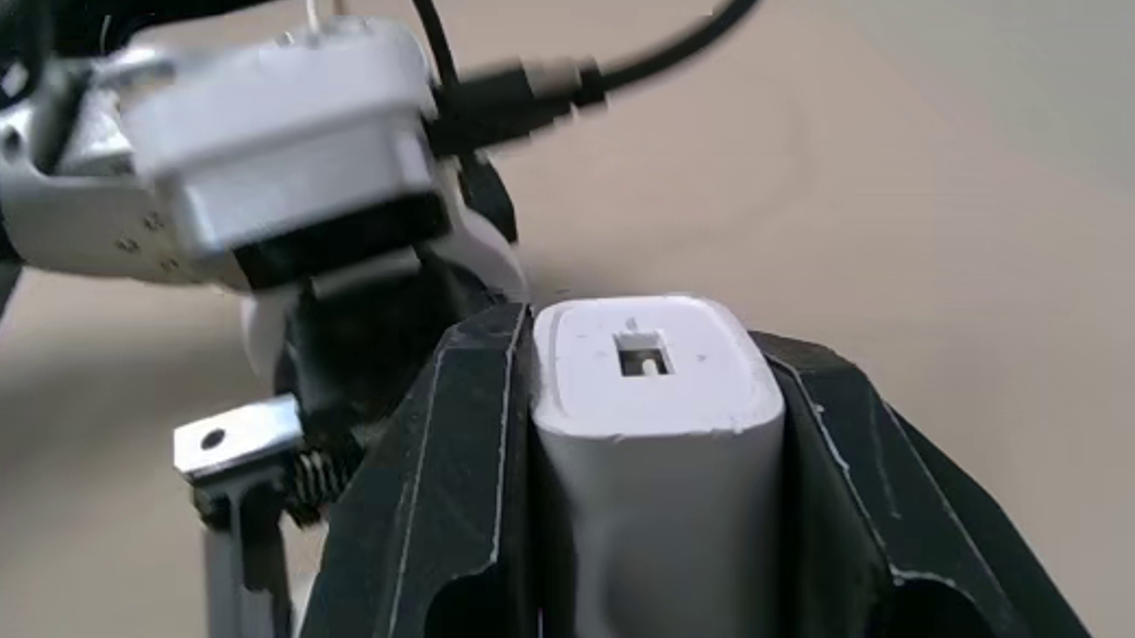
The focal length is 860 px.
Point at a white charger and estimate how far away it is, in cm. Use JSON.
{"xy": [656, 406], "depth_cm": 7.3}
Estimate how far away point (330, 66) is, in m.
0.135
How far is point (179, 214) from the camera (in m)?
0.133
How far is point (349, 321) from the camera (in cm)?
17.1
